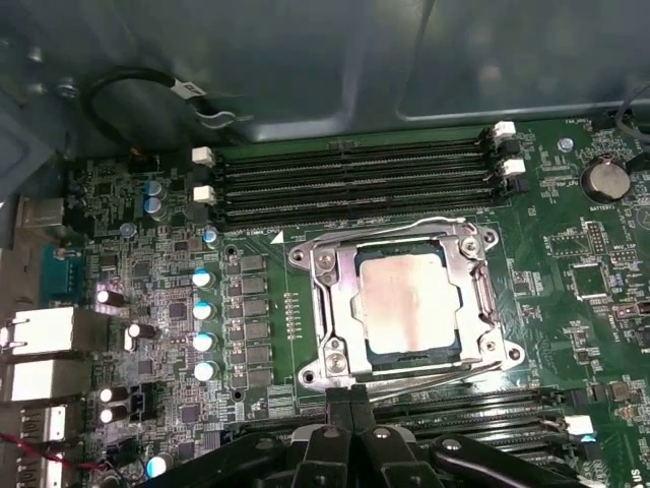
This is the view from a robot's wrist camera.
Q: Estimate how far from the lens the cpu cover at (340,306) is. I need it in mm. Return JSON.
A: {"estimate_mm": 183}
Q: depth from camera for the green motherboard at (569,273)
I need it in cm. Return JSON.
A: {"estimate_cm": 19.4}
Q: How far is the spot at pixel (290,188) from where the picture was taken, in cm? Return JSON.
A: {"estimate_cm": 20.3}
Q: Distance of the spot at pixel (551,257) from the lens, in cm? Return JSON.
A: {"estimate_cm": 19.6}
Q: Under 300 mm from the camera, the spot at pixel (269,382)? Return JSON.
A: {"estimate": true}
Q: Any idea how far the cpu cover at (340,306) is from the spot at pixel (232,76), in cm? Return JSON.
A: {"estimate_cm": 10.9}
